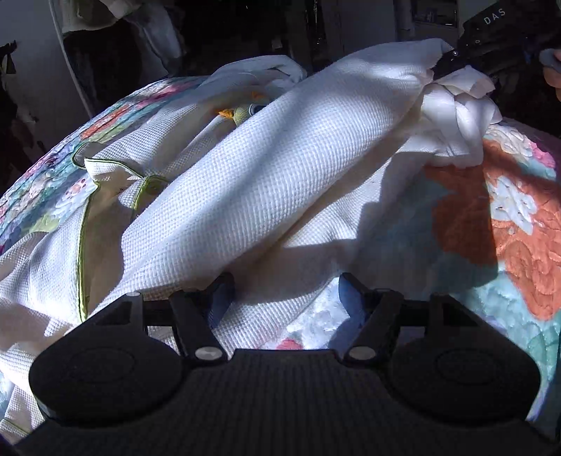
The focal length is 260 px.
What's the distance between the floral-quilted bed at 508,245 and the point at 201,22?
1507 mm
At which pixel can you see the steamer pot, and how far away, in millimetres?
I can't spot any steamer pot.
